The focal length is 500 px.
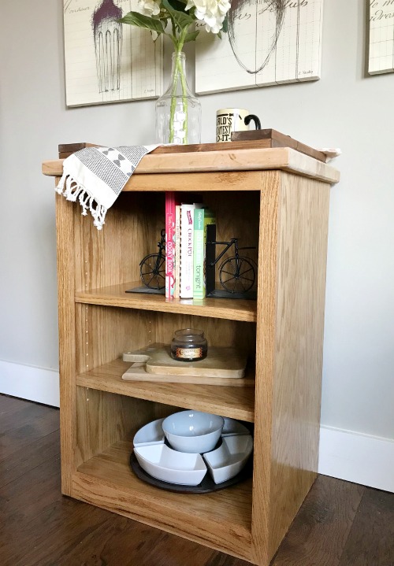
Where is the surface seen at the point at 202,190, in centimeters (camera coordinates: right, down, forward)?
(1, -19, 101)

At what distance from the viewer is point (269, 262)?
949mm

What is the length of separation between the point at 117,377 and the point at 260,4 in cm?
103

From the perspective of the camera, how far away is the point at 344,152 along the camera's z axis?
1.28 m

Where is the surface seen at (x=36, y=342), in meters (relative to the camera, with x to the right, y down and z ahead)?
(-0.60, 0.22, 1.90)

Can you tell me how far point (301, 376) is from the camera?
3.81 feet

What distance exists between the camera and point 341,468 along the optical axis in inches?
53.1

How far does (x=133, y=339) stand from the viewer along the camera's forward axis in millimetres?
1463

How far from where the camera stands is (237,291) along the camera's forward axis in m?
1.25

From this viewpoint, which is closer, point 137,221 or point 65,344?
point 65,344

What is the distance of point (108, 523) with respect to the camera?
1154mm

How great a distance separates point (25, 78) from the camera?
1.79 meters

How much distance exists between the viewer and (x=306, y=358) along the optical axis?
119cm

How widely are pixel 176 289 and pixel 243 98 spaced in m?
0.59

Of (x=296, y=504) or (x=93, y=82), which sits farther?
(x=93, y=82)

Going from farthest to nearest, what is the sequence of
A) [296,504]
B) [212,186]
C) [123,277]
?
[123,277]
[296,504]
[212,186]

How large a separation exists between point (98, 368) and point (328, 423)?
2.09 ft

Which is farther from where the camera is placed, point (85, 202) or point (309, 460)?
point (309, 460)

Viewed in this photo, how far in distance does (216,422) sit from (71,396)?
381 mm

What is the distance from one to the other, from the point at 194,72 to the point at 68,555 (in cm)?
127

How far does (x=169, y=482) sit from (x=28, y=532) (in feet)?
1.07

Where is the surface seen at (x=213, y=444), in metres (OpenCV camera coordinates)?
(0.04, 0.40, 1.26)

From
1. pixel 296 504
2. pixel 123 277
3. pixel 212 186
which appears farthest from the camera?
pixel 123 277
